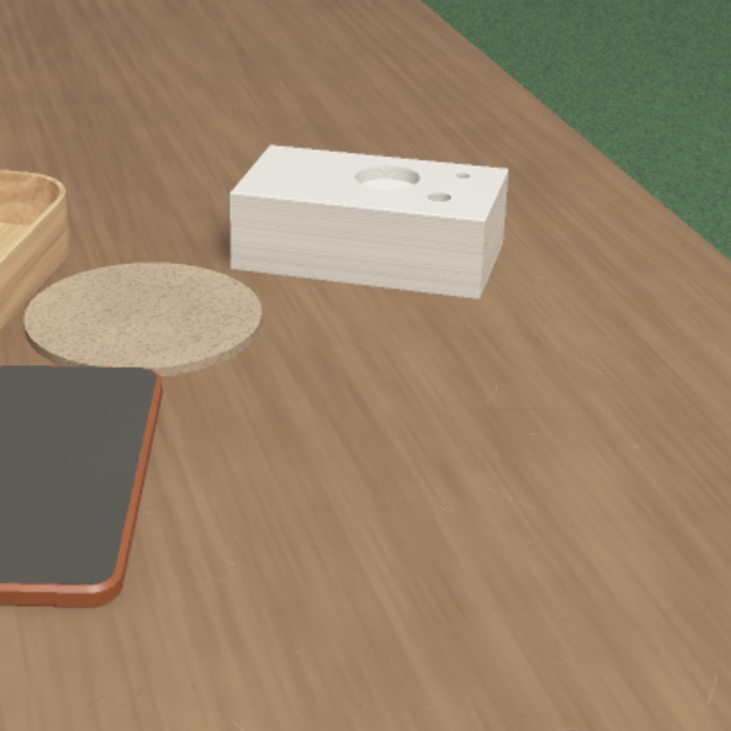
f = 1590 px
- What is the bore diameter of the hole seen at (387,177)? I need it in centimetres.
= 3
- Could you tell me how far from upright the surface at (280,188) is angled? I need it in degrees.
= 89
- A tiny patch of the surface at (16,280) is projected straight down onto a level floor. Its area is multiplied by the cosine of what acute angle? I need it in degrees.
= 90
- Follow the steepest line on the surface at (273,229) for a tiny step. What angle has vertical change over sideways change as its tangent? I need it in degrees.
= 90
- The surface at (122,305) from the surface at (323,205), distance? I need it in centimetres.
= 9
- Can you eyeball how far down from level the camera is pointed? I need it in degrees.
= 28
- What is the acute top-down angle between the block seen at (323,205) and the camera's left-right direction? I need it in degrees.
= 14
